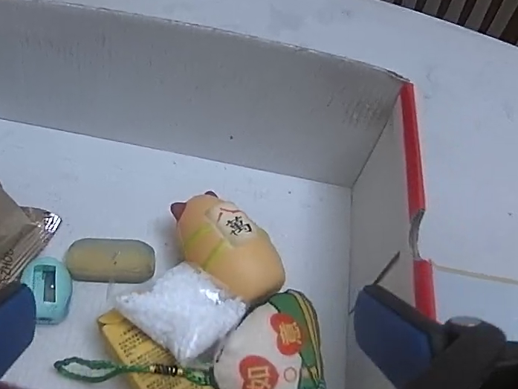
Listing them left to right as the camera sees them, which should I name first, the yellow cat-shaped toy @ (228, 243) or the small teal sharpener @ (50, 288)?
the small teal sharpener
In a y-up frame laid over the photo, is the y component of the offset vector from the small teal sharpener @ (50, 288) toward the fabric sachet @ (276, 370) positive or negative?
negative
